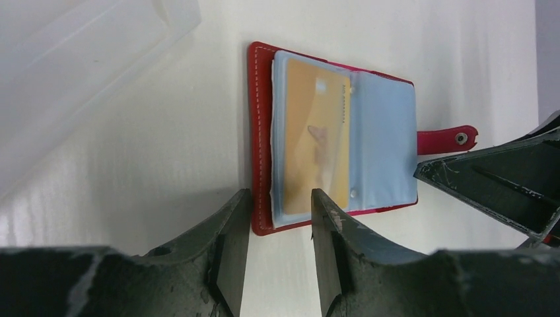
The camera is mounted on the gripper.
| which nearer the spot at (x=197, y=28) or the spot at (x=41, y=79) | spot at (x=41, y=79) |
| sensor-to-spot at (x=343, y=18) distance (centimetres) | 19.6 |
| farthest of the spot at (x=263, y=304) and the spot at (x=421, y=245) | spot at (x=421, y=245) |
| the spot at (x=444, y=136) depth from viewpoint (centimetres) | 23.0 |
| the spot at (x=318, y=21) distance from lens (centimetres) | 18.2 |
